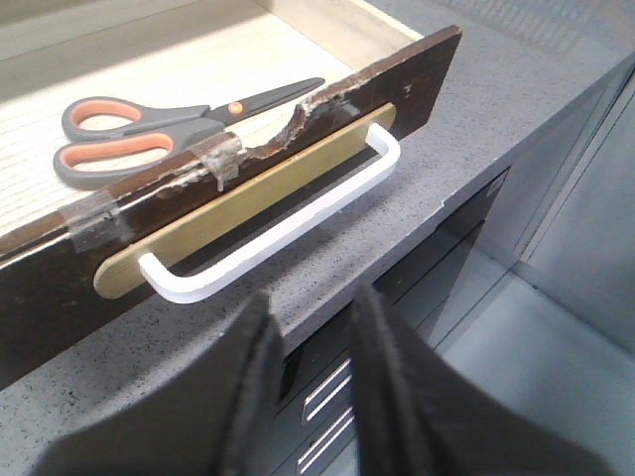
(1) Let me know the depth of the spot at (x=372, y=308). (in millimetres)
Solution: That's 110 millimetres.
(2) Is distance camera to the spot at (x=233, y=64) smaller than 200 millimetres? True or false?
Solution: false
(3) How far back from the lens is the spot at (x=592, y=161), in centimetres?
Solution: Approximately 97.2 centimetres.
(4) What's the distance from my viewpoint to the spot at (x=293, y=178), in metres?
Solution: It's roughly 0.267 metres from the lens.
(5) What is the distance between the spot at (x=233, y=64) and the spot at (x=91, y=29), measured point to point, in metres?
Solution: I'd say 0.114 metres.
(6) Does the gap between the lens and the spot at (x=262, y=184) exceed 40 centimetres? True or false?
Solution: false
